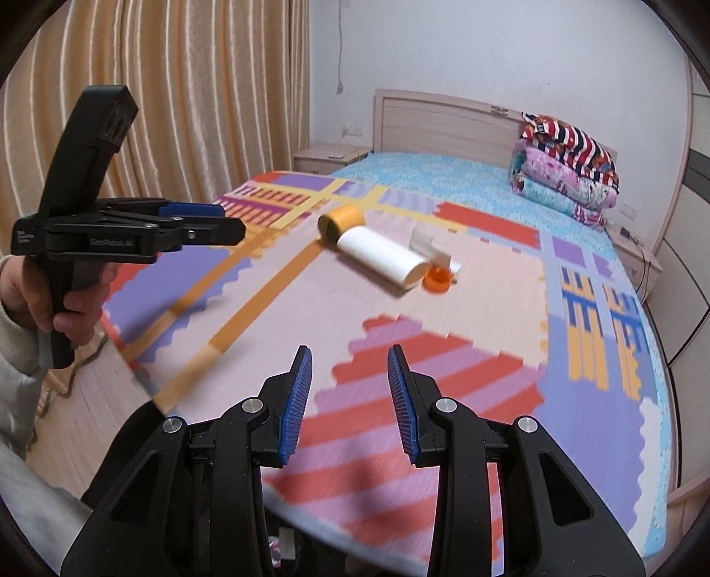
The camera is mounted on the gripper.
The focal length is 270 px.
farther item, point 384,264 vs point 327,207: point 327,207
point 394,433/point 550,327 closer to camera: point 394,433
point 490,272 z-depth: 30.9 cm
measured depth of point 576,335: 22.8 cm
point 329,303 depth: 27.8 cm
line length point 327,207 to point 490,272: 27.4 cm
